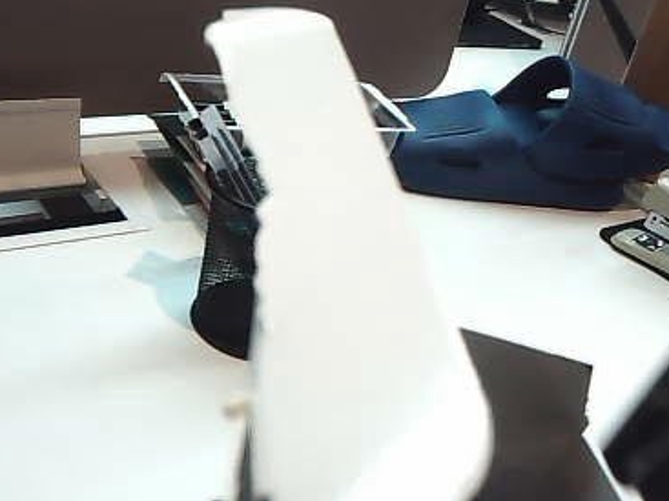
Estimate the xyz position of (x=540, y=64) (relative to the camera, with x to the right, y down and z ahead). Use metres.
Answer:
(0.193, -0.175, 0.773)

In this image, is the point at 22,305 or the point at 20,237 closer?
the point at 22,305

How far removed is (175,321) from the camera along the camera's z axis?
50.9 cm

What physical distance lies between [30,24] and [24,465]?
0.363 meters

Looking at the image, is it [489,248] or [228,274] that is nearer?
[228,274]

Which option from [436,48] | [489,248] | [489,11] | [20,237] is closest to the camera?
[20,237]

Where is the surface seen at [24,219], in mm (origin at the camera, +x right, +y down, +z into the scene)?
(-217, -22, 576)

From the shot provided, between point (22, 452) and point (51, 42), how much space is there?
35.6 centimetres

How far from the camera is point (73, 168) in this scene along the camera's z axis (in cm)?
65.0

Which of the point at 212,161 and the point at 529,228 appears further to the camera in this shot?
the point at 529,228

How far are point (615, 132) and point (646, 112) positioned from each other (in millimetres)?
62

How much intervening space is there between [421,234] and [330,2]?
0.247 metres

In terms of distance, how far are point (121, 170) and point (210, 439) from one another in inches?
12.09

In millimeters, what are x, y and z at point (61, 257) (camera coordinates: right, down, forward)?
(-180, 5, 544)

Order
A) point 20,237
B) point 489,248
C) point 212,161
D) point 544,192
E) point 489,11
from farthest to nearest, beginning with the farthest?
point 489,11 > point 544,192 > point 489,248 > point 20,237 > point 212,161

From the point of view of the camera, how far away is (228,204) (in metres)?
0.465

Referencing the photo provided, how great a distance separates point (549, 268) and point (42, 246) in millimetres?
380

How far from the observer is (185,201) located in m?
0.640

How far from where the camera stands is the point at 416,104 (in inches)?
30.10

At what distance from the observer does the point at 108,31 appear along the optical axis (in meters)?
0.654

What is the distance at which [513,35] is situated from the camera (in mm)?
1283

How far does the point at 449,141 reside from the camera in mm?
723

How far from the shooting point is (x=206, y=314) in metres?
0.506
